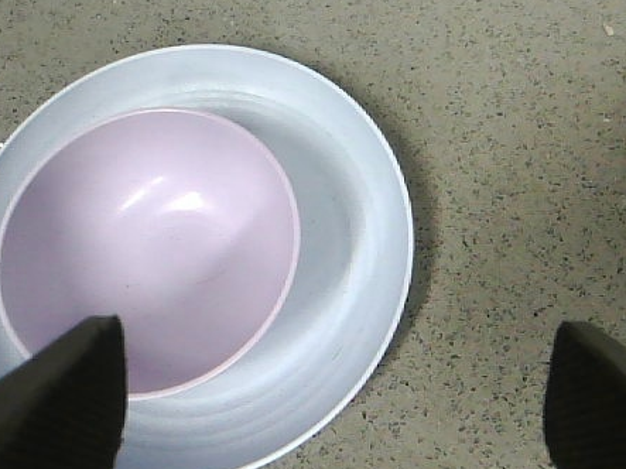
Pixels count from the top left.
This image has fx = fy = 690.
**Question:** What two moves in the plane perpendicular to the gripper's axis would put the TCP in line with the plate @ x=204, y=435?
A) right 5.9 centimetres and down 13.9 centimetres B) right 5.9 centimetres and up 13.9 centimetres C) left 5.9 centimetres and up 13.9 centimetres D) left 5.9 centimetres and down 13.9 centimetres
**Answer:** D

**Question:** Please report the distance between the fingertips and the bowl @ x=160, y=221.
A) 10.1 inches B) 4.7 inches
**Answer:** A

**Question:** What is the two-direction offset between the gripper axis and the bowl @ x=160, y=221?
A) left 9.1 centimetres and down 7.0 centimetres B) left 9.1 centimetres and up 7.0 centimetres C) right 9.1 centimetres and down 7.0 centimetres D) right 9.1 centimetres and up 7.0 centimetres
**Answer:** A

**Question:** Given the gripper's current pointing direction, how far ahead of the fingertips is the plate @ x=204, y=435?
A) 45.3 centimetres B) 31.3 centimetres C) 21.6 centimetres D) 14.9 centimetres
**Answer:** D

